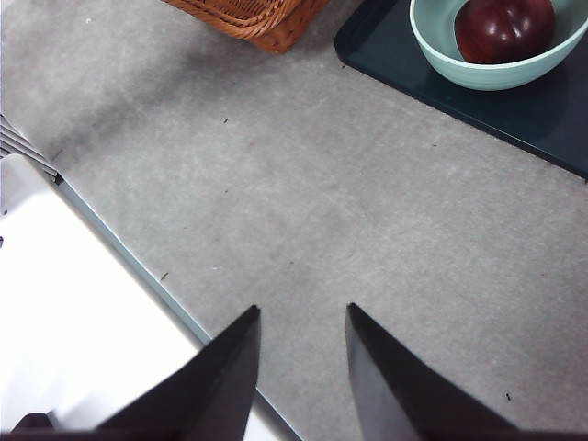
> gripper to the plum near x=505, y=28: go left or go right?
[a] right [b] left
[a] right
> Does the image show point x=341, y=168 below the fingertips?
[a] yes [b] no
[b] no
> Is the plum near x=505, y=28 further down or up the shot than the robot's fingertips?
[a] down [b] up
[b] up
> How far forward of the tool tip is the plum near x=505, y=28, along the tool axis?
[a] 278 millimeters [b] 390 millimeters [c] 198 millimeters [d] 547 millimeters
[c] 198 millimeters
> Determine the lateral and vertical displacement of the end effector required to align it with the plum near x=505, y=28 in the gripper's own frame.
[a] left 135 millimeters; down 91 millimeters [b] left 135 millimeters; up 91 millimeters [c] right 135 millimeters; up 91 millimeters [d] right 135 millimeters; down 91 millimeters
[c] right 135 millimeters; up 91 millimeters
